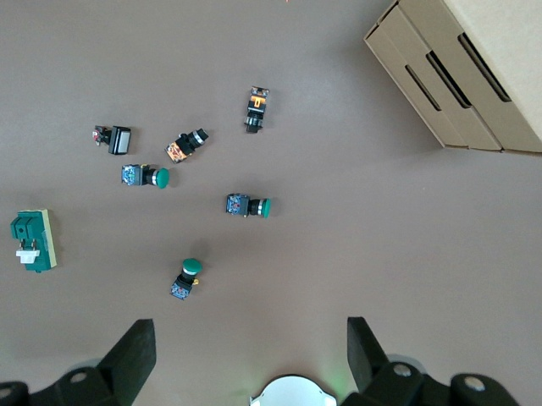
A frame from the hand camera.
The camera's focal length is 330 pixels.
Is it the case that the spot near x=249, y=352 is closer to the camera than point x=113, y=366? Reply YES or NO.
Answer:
NO
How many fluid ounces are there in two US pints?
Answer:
There are 32 US fluid ounces in two US pints.
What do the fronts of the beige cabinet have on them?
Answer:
They have long, dark slots that look like handles.
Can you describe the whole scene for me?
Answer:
Several small objects, mostly black with teal, blue or orange parts, are scattered over a plain grey surface. A beige cabinet with dark handles is in the top right corner, and black gripper parts show at the bottom left and right.
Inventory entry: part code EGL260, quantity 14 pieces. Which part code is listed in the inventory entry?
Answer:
The part code listed is EGL260.
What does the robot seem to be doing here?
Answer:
It seems to be getting ready to pick up the small objects scattered on the grey surface.
